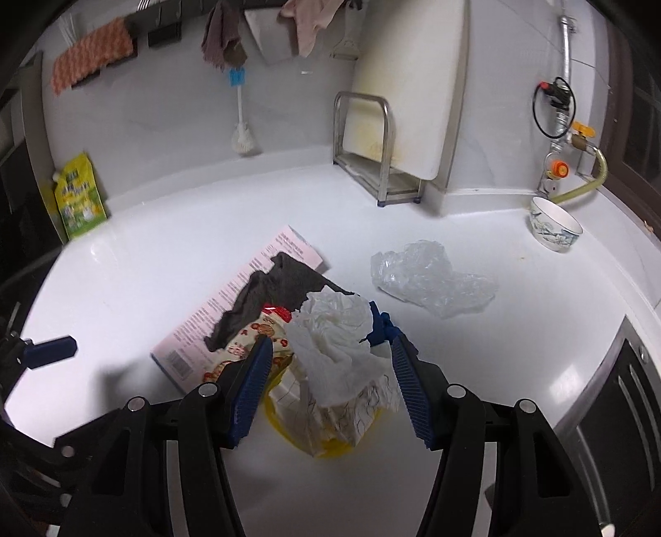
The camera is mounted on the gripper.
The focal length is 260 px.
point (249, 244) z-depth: 0.311 metres
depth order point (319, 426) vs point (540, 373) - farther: point (540, 373)
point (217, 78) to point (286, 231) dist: 0.373 metres
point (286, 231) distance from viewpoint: 0.255 metres
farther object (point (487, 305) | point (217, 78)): point (217, 78)
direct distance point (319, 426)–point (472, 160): 0.406 metres
